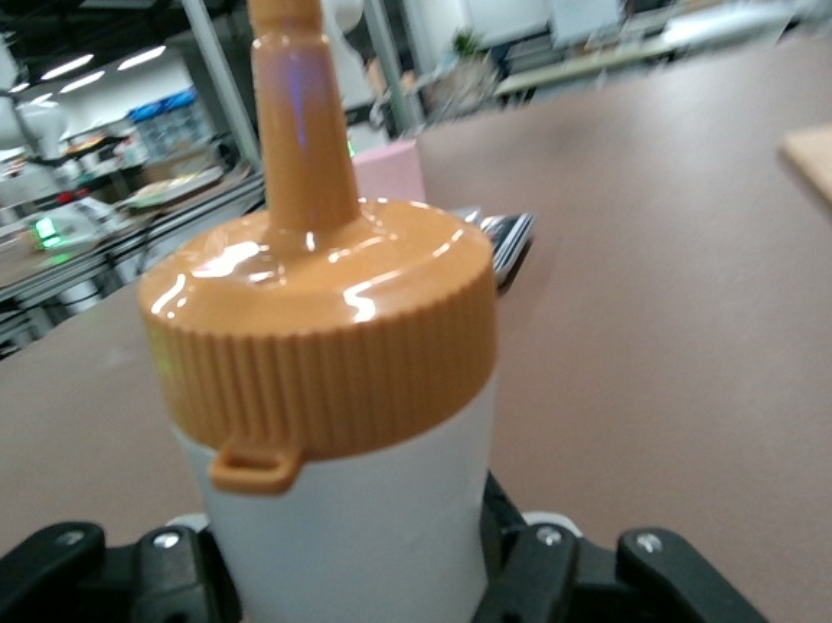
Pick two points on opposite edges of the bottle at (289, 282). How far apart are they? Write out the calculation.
Actual span ≈ 5.2 cm
Edges: (140, 282), (493, 282)
Span in pixels = 493 - 140 = 353 px
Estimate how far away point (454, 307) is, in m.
0.08
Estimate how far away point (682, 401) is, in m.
0.28
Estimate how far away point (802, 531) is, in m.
0.20
